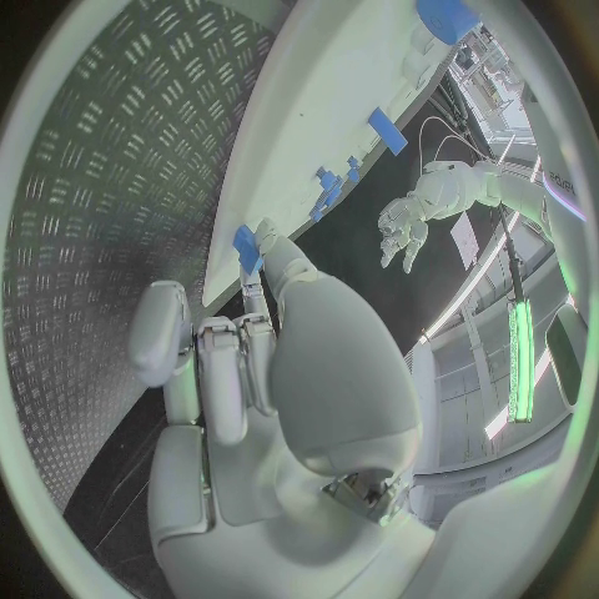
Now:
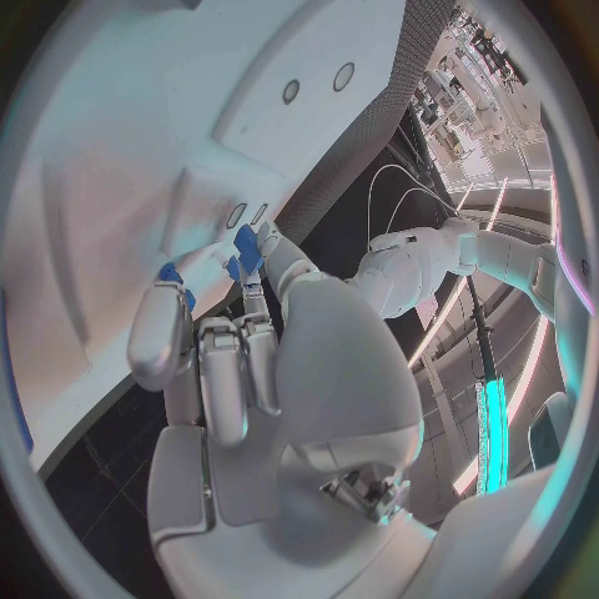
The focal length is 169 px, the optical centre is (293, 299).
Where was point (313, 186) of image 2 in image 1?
hidden
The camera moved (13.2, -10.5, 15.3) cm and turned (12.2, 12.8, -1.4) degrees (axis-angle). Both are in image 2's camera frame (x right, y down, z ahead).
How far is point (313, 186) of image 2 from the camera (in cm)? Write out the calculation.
Same point in image 1: hidden, so can't triangulate
Depth by eye ~ 25.9 cm
